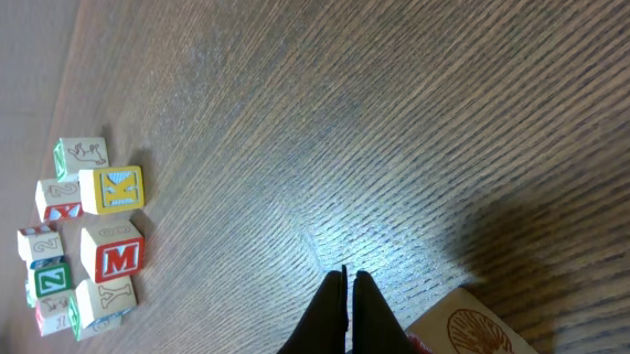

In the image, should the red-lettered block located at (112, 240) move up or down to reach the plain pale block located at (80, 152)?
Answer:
Up
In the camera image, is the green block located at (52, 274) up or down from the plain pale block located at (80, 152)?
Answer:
Down
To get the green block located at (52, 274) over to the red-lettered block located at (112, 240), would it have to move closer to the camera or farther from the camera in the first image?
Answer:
Closer
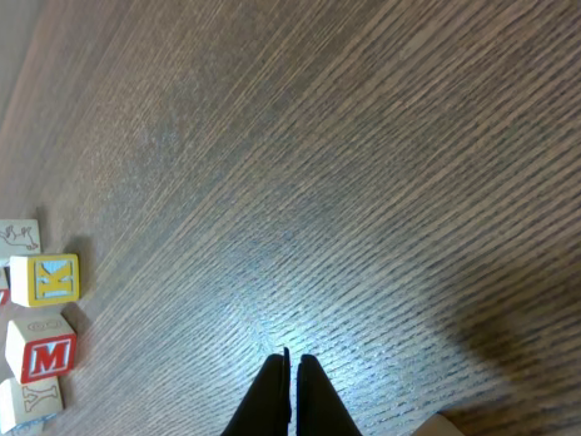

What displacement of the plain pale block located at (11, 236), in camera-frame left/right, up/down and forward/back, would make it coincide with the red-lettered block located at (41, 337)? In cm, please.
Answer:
4.8 cm to the right / 6.0 cm down / 4.3 cm back
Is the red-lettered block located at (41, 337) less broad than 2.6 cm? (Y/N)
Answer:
N
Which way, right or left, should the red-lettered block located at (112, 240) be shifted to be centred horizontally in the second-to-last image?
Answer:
Right
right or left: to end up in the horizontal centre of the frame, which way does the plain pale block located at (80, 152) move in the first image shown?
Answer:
Right
